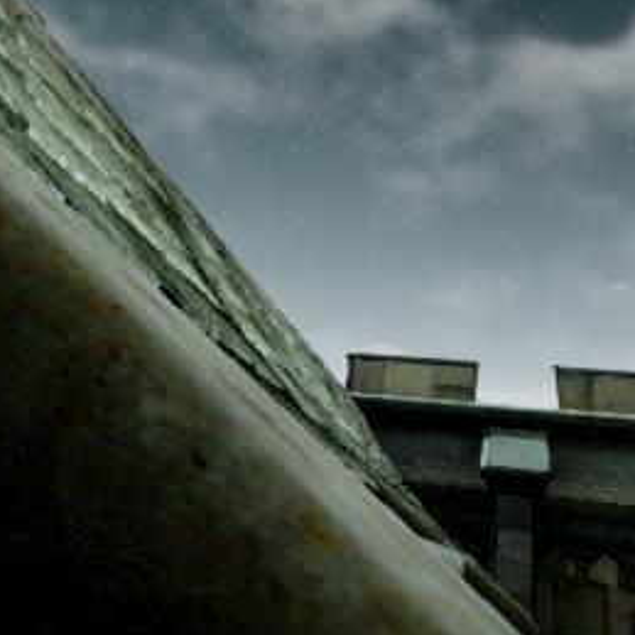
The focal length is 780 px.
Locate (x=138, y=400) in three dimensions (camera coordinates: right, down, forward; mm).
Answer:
(-95, 42, 413)

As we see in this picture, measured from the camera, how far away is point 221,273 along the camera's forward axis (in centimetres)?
411

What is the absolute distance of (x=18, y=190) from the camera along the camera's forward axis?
0.60 meters

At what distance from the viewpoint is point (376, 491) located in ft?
12.4

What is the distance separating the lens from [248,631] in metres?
0.37

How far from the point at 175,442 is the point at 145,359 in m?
0.06

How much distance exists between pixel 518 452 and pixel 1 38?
27.2ft

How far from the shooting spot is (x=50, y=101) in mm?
2273

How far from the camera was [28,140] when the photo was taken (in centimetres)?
161

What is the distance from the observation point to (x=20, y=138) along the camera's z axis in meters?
1.53

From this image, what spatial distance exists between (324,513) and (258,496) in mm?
38

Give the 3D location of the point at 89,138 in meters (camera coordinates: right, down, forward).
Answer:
(-0.79, -0.62, 2.60)

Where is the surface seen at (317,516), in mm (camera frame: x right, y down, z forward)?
(-2, 97, 404)

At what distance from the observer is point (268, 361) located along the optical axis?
3535 millimetres

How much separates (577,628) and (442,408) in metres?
2.82

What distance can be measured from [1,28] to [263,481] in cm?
230

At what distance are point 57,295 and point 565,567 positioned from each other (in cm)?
998

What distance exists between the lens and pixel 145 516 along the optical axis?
39 centimetres
